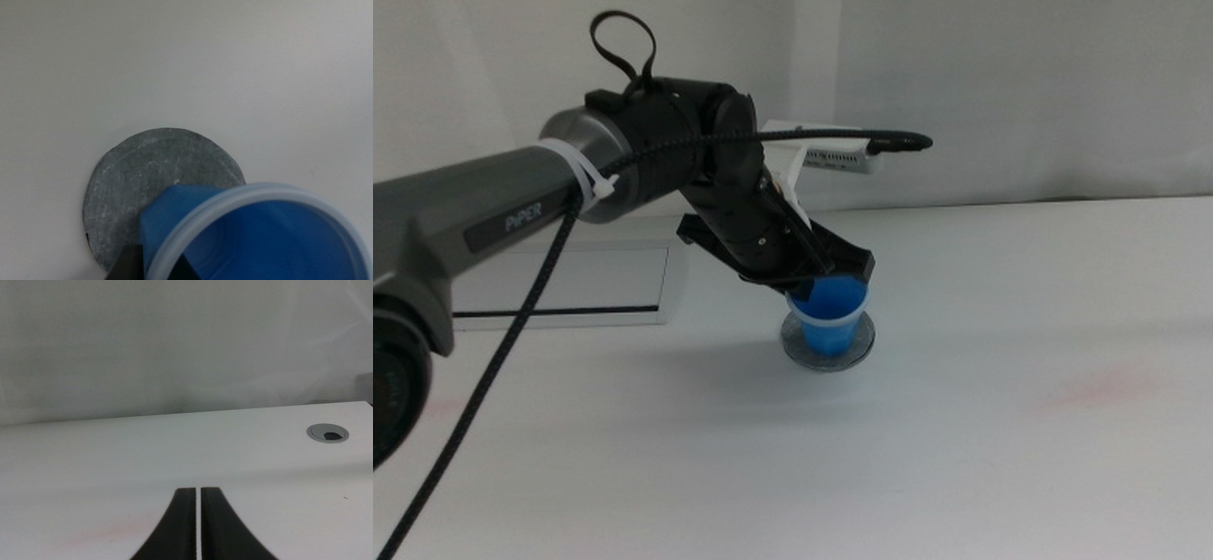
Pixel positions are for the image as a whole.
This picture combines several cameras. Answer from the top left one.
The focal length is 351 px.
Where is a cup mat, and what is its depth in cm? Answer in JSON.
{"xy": [144, 175], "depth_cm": 18.1}
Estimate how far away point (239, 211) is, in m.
0.179
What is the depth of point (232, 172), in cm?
18.6
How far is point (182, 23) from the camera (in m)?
0.191
